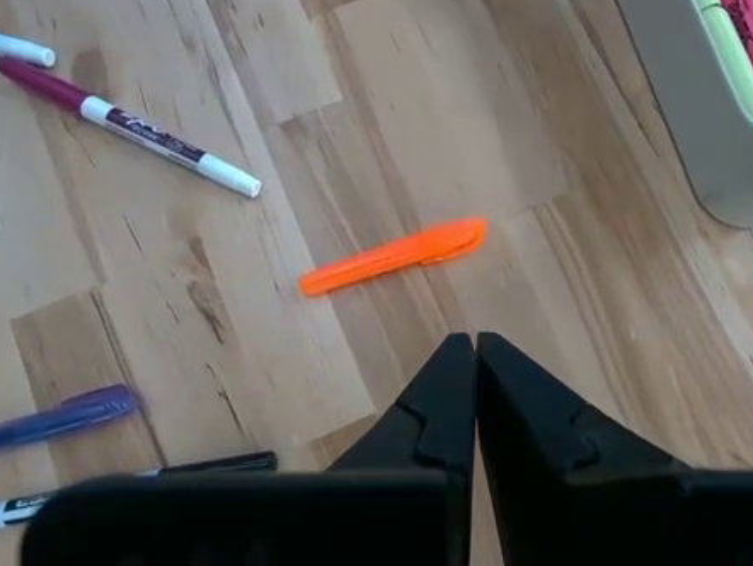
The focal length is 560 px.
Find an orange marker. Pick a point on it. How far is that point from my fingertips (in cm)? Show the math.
Where the fingertips would meet: at (478, 355), depth ≈ 10.9 cm
Orange marker: at (452, 239), depth ≈ 25.3 cm
Ahead = object depth - fingertip depth = 25.3 - 10.9 = 14.4 cm
Right of the fingertips ≈ 0.2 cm
Down from the fingertips ≈ -2.8 cm
Total distance = sqrt(ahead^2 + right^2 + down^2) = sqrt(14.4^2 + 0.2^2 + (-2.8)^2) = 14.7 cm
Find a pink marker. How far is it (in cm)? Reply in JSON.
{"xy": [46, 86], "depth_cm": 25.6}
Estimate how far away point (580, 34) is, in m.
0.289
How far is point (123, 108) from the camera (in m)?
0.264
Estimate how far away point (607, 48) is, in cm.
28.8
